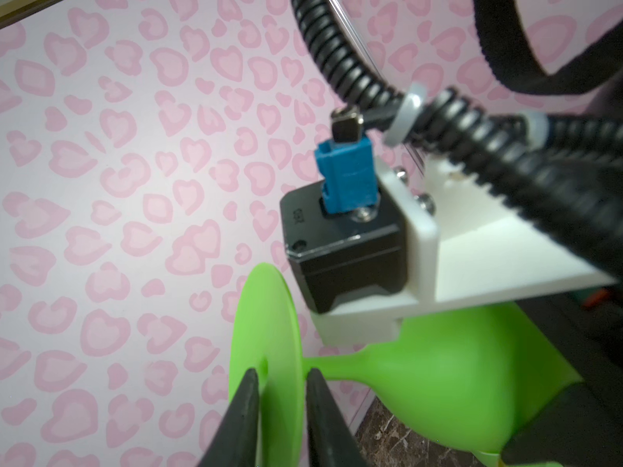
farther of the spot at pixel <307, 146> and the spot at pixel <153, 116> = The spot at pixel <307, 146>.
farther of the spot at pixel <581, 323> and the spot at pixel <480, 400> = The spot at pixel <480, 400>.
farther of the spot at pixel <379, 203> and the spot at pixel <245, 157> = The spot at pixel <245, 157>.
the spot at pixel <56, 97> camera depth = 383 mm.
